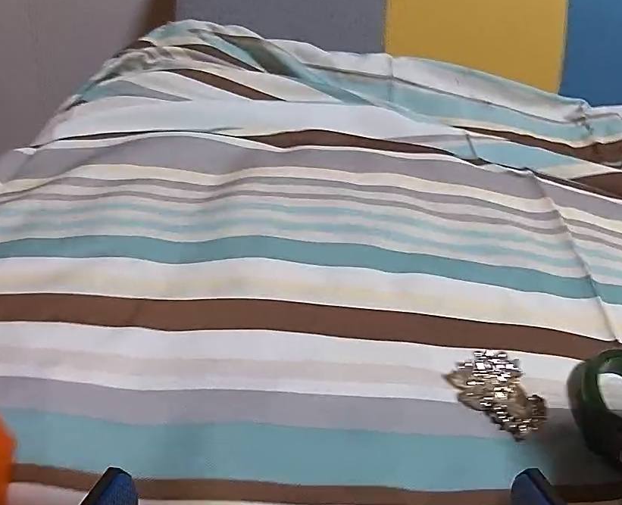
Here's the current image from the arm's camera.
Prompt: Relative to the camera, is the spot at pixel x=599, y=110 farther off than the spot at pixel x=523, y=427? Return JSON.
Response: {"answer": true}

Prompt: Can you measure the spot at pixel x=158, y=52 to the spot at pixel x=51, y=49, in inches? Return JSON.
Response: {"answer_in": 28.1}

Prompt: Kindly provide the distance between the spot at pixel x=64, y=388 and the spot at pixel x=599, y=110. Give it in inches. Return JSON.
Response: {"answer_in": 40.7}

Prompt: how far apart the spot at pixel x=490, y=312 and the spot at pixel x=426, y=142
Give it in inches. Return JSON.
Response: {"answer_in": 9.6}

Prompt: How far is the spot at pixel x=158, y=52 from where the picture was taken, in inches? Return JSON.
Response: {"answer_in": 23.8}

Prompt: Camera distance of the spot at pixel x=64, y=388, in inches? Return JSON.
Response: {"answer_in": 6.7}

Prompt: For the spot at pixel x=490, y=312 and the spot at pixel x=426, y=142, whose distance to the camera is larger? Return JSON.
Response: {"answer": "spot at pixel x=426, y=142"}

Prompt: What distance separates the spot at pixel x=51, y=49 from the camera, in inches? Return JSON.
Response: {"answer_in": 41.2}

